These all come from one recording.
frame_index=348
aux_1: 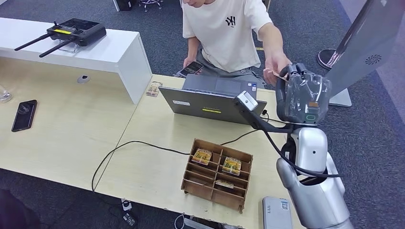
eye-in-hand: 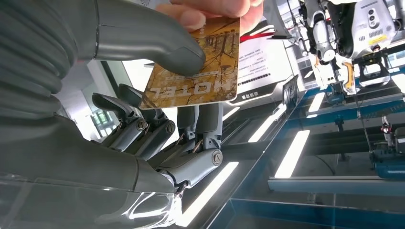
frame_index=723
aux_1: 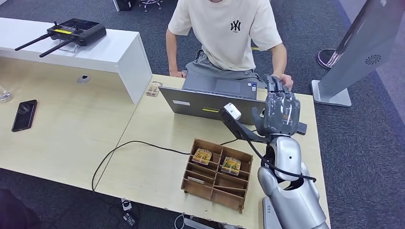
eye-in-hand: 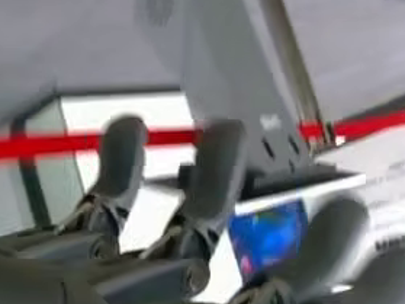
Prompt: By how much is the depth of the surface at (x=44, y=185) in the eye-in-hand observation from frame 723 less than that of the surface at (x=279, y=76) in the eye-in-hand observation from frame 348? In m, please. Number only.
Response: 2.67

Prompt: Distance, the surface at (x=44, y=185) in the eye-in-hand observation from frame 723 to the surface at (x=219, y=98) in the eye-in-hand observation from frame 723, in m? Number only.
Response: 2.23

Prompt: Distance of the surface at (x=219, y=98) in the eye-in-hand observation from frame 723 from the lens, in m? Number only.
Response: 1.45

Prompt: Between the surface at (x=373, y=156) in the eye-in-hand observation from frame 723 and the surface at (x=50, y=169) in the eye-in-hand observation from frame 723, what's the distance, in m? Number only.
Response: 4.07

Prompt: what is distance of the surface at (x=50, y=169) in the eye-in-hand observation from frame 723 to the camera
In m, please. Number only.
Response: 3.46

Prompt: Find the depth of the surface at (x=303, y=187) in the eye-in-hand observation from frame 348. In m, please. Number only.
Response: 2.18

